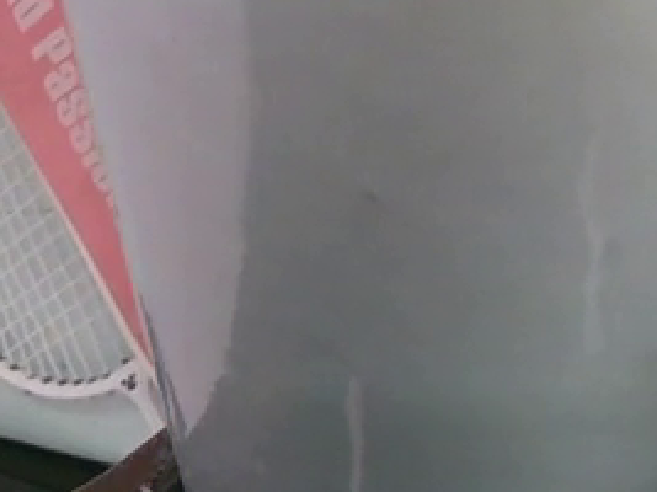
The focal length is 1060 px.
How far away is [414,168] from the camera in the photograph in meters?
0.067

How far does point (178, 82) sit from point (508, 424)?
0.108 ft

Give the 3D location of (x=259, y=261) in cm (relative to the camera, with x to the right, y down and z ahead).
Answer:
(-0.4, 0.1, 7.6)

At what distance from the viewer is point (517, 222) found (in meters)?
0.067

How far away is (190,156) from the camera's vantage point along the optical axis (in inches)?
2.94

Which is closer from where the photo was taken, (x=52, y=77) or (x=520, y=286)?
(x=520, y=286)

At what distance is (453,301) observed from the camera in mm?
71

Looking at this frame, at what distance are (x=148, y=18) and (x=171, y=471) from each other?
5.7 centimetres

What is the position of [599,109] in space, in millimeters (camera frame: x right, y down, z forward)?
(16, -8, 62)

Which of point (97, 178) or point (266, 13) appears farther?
point (97, 178)

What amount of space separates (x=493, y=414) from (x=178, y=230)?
0.026m

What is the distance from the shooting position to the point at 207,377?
8.7 cm

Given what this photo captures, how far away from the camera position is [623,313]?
70 millimetres

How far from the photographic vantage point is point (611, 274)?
0.225 ft

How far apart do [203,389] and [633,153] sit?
4.2cm

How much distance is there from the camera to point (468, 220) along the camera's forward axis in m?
0.067

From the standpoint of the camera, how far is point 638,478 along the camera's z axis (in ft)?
0.260

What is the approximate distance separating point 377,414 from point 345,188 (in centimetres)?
1.9

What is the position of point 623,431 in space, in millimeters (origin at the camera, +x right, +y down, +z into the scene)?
(22, 14, 76)

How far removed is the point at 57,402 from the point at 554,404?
0.413 meters
